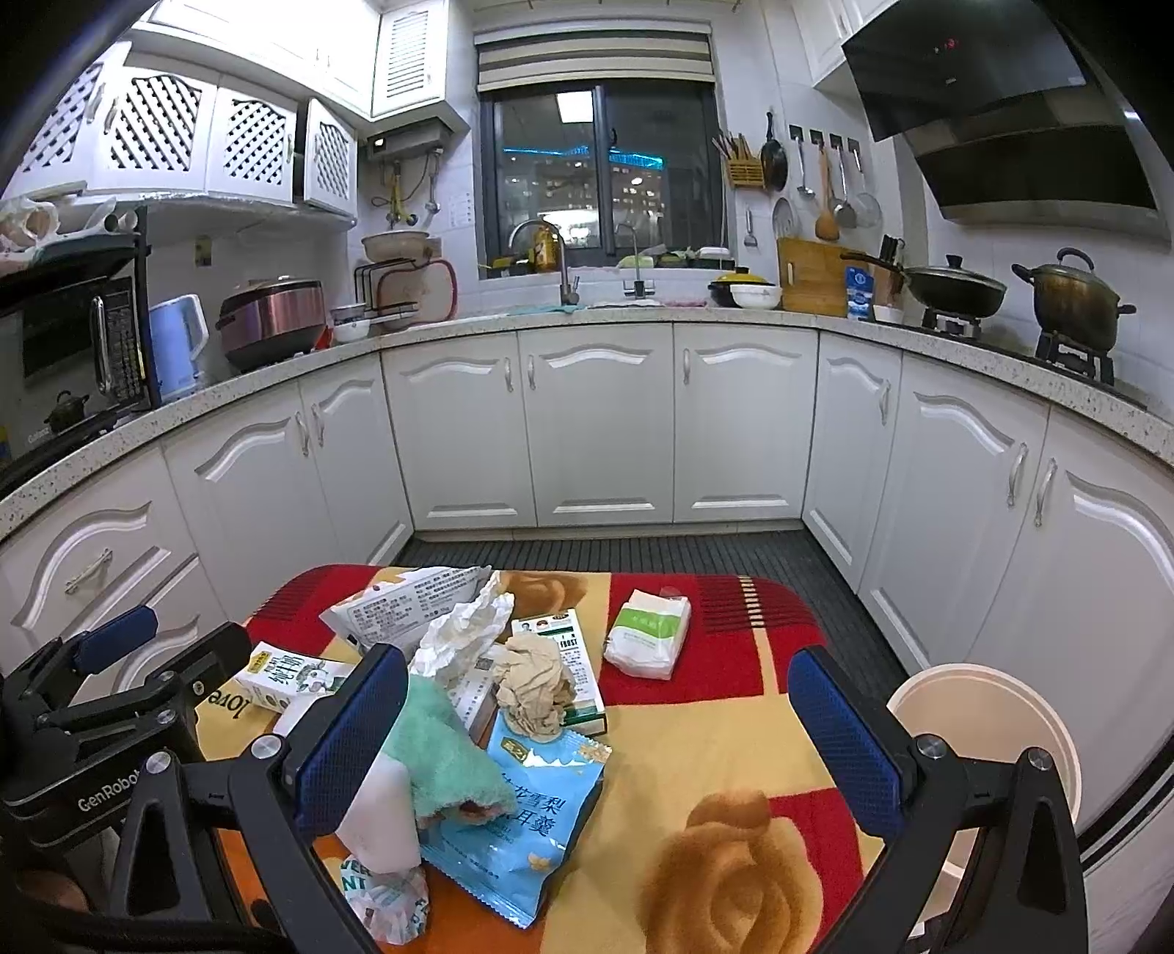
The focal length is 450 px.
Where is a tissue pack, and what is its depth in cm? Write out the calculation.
Position in the image: (650, 635)
Opposite edges: (612, 627), (684, 641)
Size in pixels = √((684 − 612)² + (641 − 627)²) = 73 px
Real size ≈ 5.7 cm
Depth = focal length × real size / size in pixels = 450 × 5.7 / 73 = 35.1 cm
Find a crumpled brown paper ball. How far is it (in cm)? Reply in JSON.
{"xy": [535, 682], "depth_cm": 24.6}
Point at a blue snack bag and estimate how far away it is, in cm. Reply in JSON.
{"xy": [525, 829], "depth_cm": 18.8}
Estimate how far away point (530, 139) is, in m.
1.474
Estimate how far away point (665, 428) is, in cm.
137.0
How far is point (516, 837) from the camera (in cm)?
18.4
